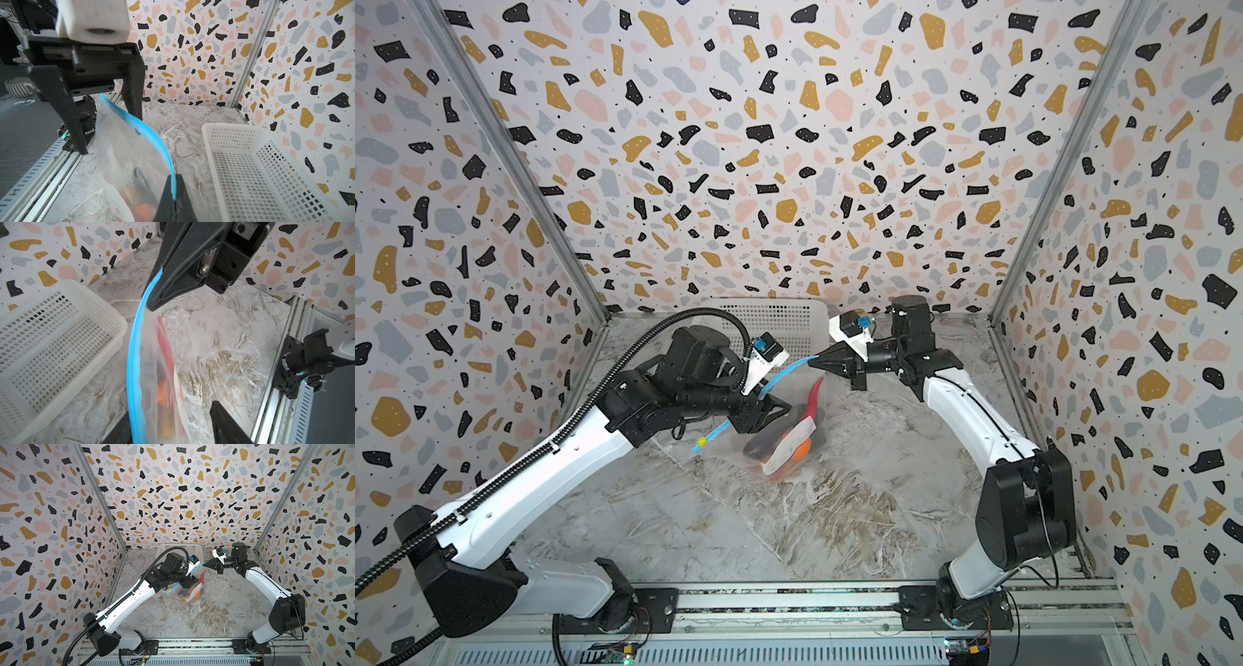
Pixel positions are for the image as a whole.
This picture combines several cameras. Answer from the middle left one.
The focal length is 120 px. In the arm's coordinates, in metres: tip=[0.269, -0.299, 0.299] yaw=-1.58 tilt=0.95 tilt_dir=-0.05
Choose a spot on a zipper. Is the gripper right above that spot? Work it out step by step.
Zipper: at (134, 356)
Spot straight below the gripper: (167, 409)
Offset right in the image ≈ -0.028 m
Offset up in the image ≈ 0.031 m
Image right, in the arm's axes = (cos(yaw), sin(yaw)) = (cos(-1.58), sin(-1.58)) = (-0.009, -1.000)
Image up, in the arm's axes = (-sin(yaw), cos(yaw)) = (1.000, -0.009)
Move = offset right · image right + offset up · image up = -0.028 · (-0.009, -1.000) + 0.031 · (1.000, -0.009) = (0.031, 0.028) m
Goal = tip + move = (0.269, -0.299) + (0.031, 0.028) = (0.300, -0.271) m
Length of the move = √(0.031² + 0.028²) = 0.042 m
Lined up (within 0.02 m)? 0.042 ≥ 0.02, so no
